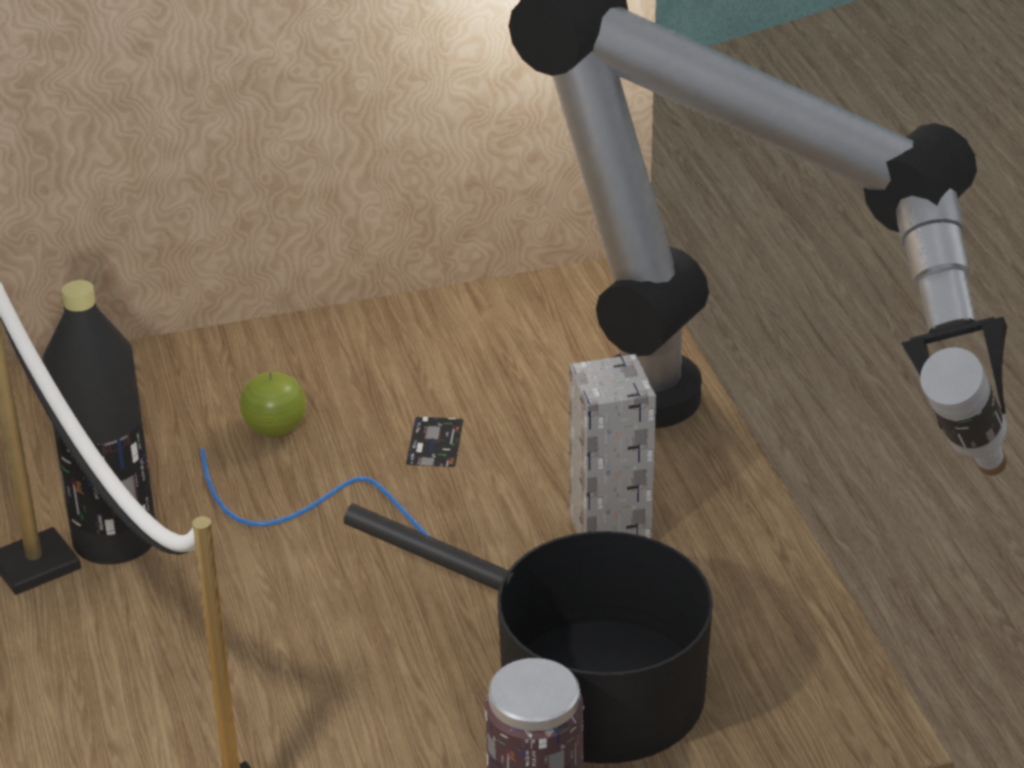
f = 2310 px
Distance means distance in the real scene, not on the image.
<question>Say how far pixel [549, 742] is from pixel [590, 144].</question>
<answer>about 2.3ft</answer>
<question>Tell me how far into the scene the bottle seen at [966, 407] sits, measured from the camera.</question>
<answer>about 7.3ft</answer>
<question>Tell me the distance from the camera to the pot seen at [596, 626].</question>
<answer>about 7.5ft</answer>
<question>How far apart, point to point, are the pot seen at [596, 626] and pixel [678, 602]?</question>
<answer>about 0.3ft</answer>
<question>Give the depth of the box seen at [611, 446] relative to the camera.</question>
<answer>about 7.5ft</answer>
